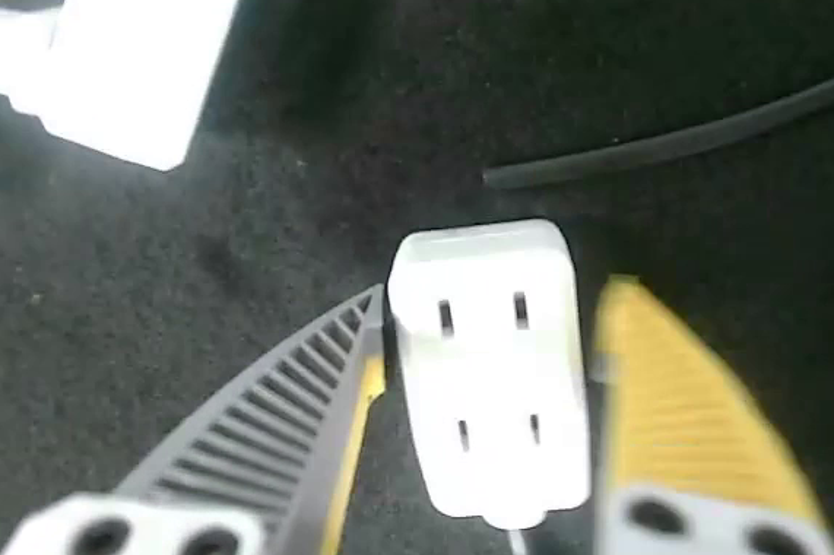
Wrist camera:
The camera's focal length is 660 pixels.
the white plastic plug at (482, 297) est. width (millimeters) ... 28
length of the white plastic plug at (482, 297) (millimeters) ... 52
